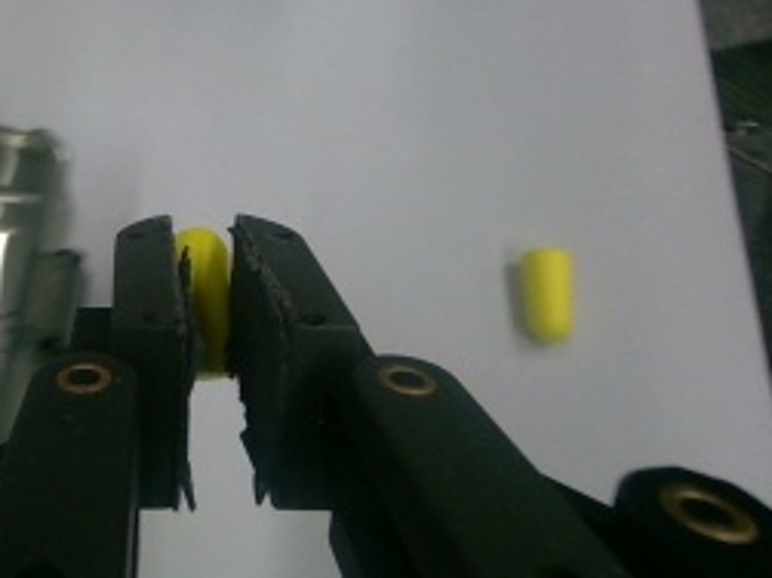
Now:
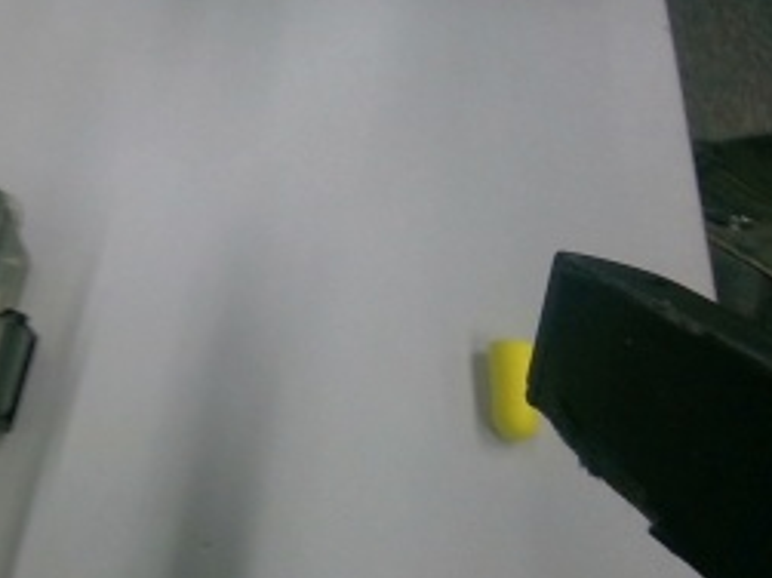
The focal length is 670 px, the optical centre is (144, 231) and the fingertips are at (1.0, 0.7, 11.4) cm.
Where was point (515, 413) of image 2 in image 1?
[552, 318]
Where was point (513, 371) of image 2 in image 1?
[549, 279]
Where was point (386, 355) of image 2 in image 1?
[424, 271]
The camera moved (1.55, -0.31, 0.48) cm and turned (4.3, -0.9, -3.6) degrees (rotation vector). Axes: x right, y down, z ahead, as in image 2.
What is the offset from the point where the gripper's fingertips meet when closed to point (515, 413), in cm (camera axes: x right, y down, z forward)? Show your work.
Match in image 1: (552, 318)
Lens distortion: small
With the camera's turn undone = (552, 318) rotated by (-4.3, 0.9, 3.6) degrees = (564, 397)
Disparity in x = 564 − 515 = 49 px
Pixels from centre = 564 − 144 = 420 px
Depth = (focal length × move right − pixels from centre × move ahead) ÷ disparity = (670 × 1.55 − 420 × 0.48) ÷ 49 = (1038.5 − 201.6) ÷ 49 = 836.9 ÷ 49 = 17.1 cm
Right of the camera = (x − centre x) × depth ÷ focal length = (515 − 144) × 17.1 ÷ 670 = 9.5 cm
Down from the camera = (y − centre y) × depth ÷ focal length = (413 − 231) × 17.1 ÷ 670 = 4.6 cm
From the fingertips = (right, down, depth) − fingertips = (9.5, 4.6, 17.1) − (1.0, 0.7, 11.4) = (8.5, 3.9, 5.7) cm
Would the fingertips close on that exact spot? no
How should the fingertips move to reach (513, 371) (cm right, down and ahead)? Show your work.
Match in image 1: (549, 279)
Lens distortion: small
With the camera's turn undone = (549, 279) rotated by (-4.3, 0.9, 3.6) degrees = (562, 357)
Disparity in x = 562 − 513 = 49 px
Pixels from centre = 562 − 144 = 418 px
Depth = (focal length × move right − pixels from centre × move ahead) ÷ disparity = (670 × 1.55 − 418 × 0.48) ÷ 49 = (1038.5 − 200.64) ÷ 49 = 837.86 ÷ 49 = 17.1 cm
Right of the camera = (x − centre x) × depth ÷ focal length = (513 − 144) × 17.1 ÷ 670 = 9.4 cm
Down from the camera = (y − centre y) × depth ÷ focal length = (371 − 231) × 17.1 ÷ 670 = 3.6 cm
From the fingertips = (right, down, depth) − fingertips = (9.4, 3.6, 17.1) − (1.0, 0.7, 11.4) = (8.4, 2.9, 5.7) cm
Would the fingertips close on that exact spot? no
